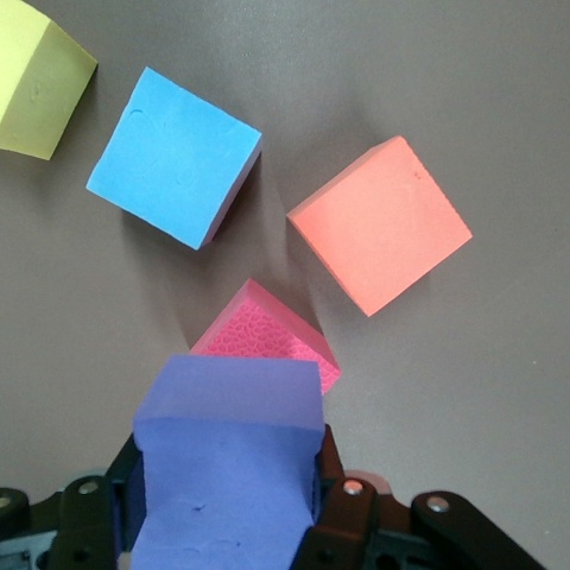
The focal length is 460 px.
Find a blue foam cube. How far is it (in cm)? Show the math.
Position in the image: (229, 428)
Opposite edges: (144, 462), (314, 465)
Apparent span = √((314 − 144)² + (465 − 462)²) = 170 px
Real span ≈ 5.0 cm
Depth = focal length × real span / apparent span = 460 × 5.0 / 170 = 13.5 cm
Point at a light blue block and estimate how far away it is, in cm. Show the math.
Position in the image: (177, 160)
Opposite edges: (142, 218), (207, 102)
Apparent span = √((207 − 142)² + (218 − 102)²) = 133 px
Real span ≈ 6.0 cm
Depth = focal length × real span / apparent span = 460 × 6.0 / 133 = 20.8 cm
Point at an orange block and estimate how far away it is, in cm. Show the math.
Position in the image: (380, 225)
Opposite edges: (327, 266), (435, 182)
Apparent span = √((435 − 327)² + (266 − 182)²) = 137 px
Real span ≈ 6.2 cm
Depth = focal length × real span / apparent span = 460 × 6.2 / 137 = 20.8 cm
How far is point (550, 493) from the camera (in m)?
0.302
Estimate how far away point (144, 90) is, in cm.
20.3
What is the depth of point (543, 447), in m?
0.297
